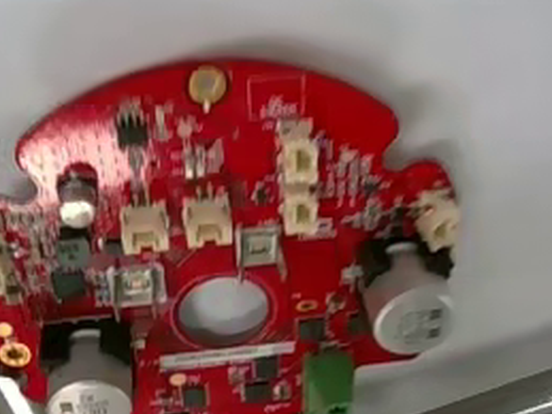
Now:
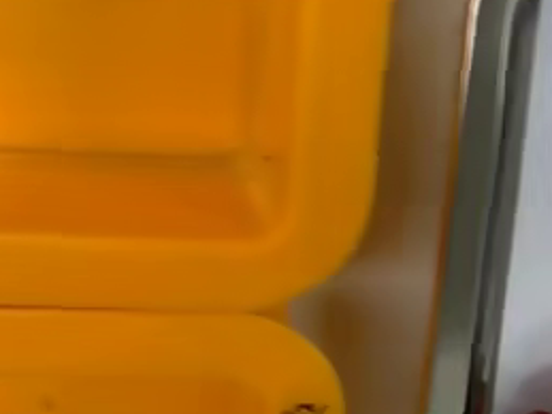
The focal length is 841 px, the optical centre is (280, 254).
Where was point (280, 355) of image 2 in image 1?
out of view
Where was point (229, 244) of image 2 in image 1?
out of view
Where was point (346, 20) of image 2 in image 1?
out of view
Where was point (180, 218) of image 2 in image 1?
out of view
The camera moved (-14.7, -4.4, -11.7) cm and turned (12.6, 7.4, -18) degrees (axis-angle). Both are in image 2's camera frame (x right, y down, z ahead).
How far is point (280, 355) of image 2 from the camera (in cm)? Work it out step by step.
Same point in image 1: out of view, so can't triangulate
Depth by eye ≈ 17.8 cm
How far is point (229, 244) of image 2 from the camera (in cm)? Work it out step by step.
Same point in image 1: out of view, so can't triangulate
Depth by eye ≈ 17.0 cm
